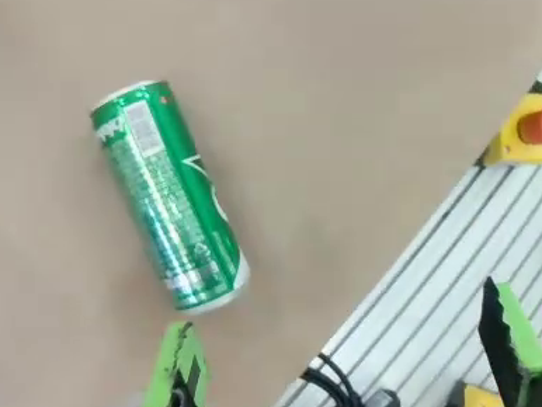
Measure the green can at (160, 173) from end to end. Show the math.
Actual size ~ 13.4 cm
Edge pixels: (123, 88), (218, 306)
Apparent size = sqrt((218 - 123)**2 + (306 - 88)**2) = 238 px
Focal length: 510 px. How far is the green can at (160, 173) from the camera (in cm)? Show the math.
Distance from the camera = focal length * actual size / apparent size = 510 * 13.4 / 238 = 28.7 cm
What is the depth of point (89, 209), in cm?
30.6
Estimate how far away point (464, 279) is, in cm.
54.2
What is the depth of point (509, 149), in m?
0.50
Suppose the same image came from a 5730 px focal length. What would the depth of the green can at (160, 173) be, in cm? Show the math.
Distance from the camera = focal length * actual size / apparent size = 5730 * 13.4 / 238 = 322.6 cm
